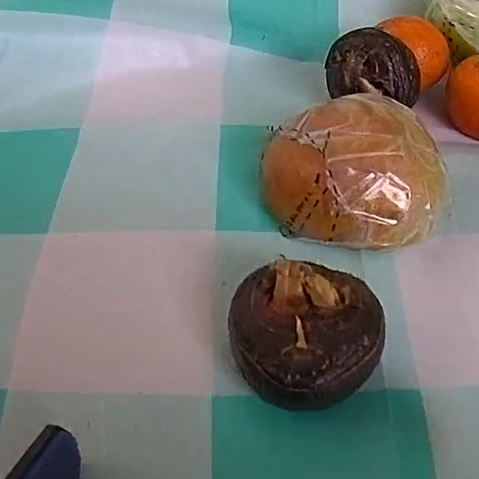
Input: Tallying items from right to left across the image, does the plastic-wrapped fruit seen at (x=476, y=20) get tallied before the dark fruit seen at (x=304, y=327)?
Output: yes
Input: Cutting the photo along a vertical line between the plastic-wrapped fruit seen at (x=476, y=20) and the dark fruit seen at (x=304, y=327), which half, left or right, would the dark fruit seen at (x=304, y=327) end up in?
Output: left
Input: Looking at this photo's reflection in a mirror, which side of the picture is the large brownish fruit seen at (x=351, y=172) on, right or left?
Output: left
